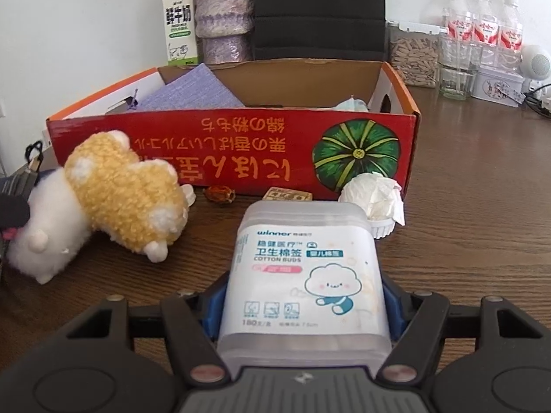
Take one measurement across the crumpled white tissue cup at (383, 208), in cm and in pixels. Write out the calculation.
True size ≈ 4.5 cm
Endpoints: (353, 177), (401, 226)
Size in pixels = √((401 − 353)² + (226 − 177)²) = 69 px
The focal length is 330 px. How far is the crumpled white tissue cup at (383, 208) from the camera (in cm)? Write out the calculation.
Distance from the camera = focal length × true size / size in pixels = 330 × 4.5 / 69 = 21.5 cm
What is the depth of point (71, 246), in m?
0.167
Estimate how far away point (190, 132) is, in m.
0.222
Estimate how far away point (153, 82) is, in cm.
41.1
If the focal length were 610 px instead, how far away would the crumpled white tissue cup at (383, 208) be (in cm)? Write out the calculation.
Distance from the camera = focal length × true size / size in pixels = 610 × 4.5 / 69 = 39.8 cm
